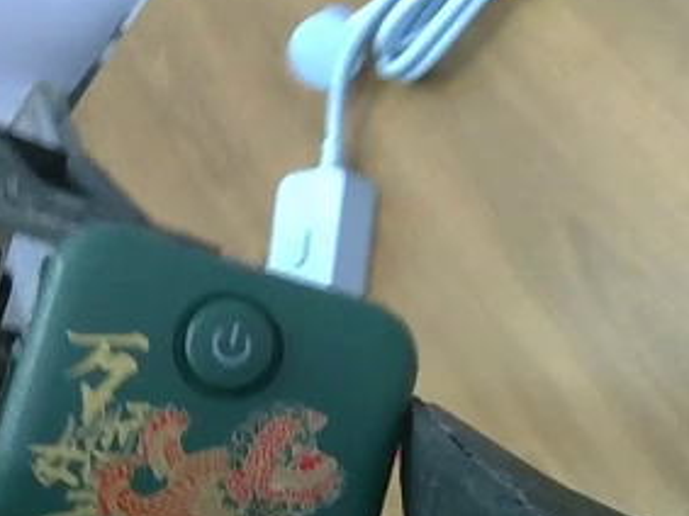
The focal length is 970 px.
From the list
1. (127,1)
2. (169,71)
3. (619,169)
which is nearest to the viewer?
(619,169)

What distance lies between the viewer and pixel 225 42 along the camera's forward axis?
1.918 ft

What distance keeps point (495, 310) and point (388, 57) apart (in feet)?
0.423

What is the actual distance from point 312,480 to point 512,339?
0.278 meters

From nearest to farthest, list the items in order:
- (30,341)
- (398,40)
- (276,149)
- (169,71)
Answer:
(30,341) < (398,40) < (276,149) < (169,71)

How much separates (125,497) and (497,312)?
29.6 cm

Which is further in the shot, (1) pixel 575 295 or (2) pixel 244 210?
(2) pixel 244 210

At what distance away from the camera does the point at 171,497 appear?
0.432 ft

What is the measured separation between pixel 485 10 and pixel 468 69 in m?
0.027

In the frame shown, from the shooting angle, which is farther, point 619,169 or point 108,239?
point 619,169

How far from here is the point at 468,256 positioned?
1.405 ft

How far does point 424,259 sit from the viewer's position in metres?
0.444

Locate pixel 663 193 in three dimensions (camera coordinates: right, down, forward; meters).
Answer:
(0.115, -0.023, 0.375)

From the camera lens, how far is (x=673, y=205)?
0.371 m

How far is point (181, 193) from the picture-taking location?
0.584 m

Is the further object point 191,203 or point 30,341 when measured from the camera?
point 191,203

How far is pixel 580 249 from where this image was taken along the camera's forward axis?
39.3cm

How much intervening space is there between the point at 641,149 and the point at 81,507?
0.998ft

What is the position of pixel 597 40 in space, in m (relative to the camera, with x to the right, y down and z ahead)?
(0.099, -0.087, 0.408)

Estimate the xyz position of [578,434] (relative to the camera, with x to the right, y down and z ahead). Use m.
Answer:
(0.087, 0.067, 0.377)

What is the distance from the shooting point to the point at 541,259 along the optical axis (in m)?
0.404

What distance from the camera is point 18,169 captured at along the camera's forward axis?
0.589 feet

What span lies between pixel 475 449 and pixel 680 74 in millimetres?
294
